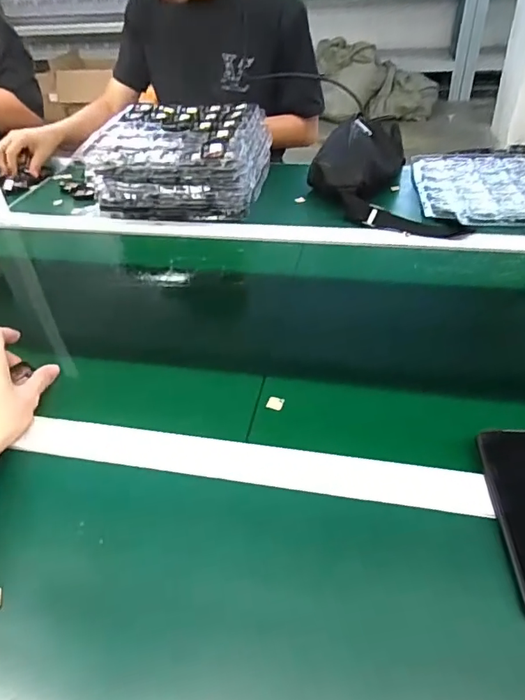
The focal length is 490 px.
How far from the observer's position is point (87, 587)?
0.407m

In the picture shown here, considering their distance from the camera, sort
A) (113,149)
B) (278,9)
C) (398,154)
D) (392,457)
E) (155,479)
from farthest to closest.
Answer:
(278,9)
(398,154)
(113,149)
(392,457)
(155,479)

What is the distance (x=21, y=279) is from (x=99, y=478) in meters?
0.640

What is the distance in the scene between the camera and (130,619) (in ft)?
1.370

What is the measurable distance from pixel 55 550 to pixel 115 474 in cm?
7.7

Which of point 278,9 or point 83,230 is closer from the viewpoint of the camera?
point 83,230

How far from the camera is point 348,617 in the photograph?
1.400 feet

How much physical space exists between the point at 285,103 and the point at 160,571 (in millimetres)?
1075

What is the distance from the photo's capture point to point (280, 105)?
1164 mm

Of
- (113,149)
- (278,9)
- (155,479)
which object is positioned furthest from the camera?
(278,9)

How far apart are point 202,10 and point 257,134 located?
412 mm

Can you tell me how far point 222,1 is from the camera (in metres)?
1.056

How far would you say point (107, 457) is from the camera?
18.48 inches

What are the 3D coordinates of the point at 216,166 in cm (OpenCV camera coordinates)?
(-7.3, -28.9, 77.3)

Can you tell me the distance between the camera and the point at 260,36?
1089mm

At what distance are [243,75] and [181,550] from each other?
3.502 ft

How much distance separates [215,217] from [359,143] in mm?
276

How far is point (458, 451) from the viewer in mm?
503

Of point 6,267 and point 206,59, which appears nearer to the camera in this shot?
point 6,267

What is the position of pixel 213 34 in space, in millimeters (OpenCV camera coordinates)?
(-110, -700, 1091)

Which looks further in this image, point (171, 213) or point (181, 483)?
point (171, 213)

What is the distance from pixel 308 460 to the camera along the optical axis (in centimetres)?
47.2

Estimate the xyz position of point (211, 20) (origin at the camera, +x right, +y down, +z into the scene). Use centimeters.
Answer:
(-11.3, -72.1, 107.6)
